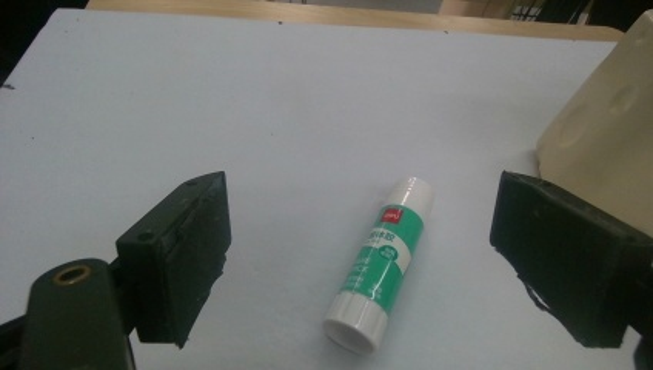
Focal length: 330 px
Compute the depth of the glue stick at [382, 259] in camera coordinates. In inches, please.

Roughly 6.0 in.

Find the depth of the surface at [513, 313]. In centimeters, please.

17.3 cm.

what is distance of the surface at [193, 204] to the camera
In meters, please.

Estimated at 0.074 m.

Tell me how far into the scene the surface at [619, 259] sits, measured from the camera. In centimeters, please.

Depth: 6.4 cm.

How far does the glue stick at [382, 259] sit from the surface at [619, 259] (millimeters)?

Best guess: 96 mm.

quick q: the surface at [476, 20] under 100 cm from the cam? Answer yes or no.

yes

